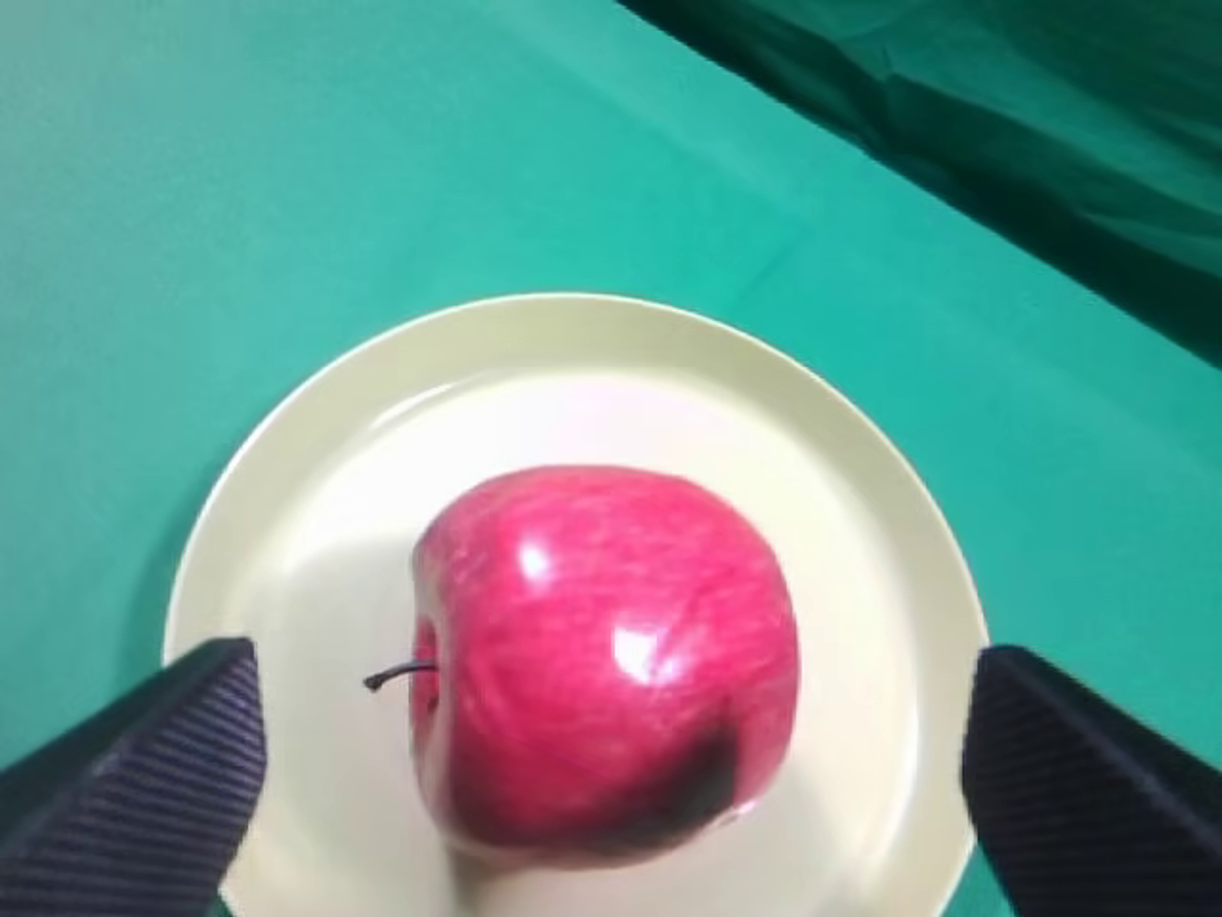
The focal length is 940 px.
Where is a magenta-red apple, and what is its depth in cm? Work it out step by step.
Pixel: (608, 656)
Endpoints: (605, 467), (605, 864)
Apparent size = 864 − 467 = 397 px
True size ≈ 6.0 cm
Distance = focal length × true size ÷ apparent size = 940 × 6.0 ÷ 397 = 14.2 cm
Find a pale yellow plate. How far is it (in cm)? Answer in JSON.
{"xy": [869, 497], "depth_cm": 25.3}
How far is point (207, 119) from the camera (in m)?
0.31
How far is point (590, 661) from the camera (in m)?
0.13
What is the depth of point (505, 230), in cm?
30.3
